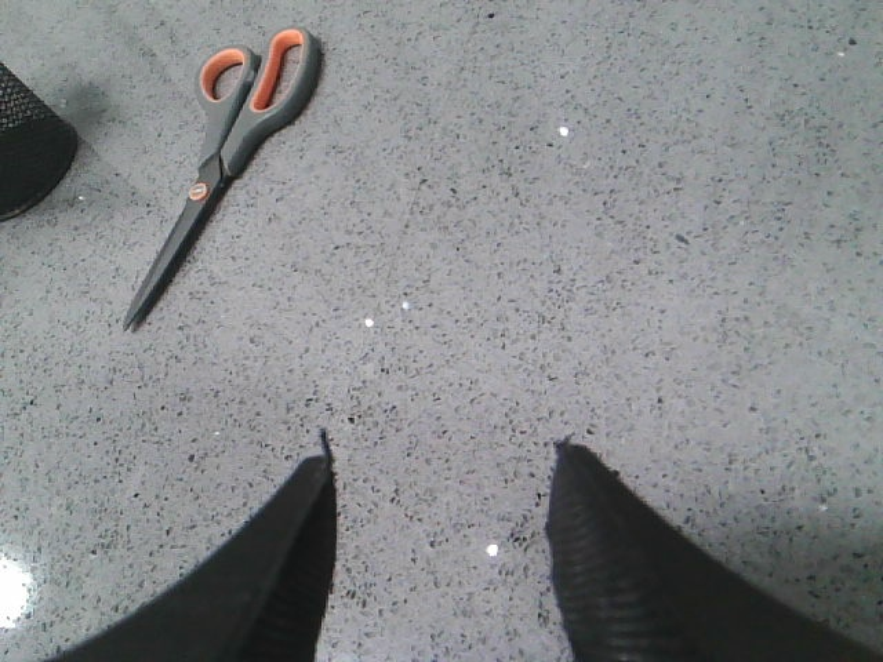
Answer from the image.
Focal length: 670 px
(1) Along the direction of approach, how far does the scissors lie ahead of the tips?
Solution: 0.294 m
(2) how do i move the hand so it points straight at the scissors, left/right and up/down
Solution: left 0.109 m; up 0.043 m
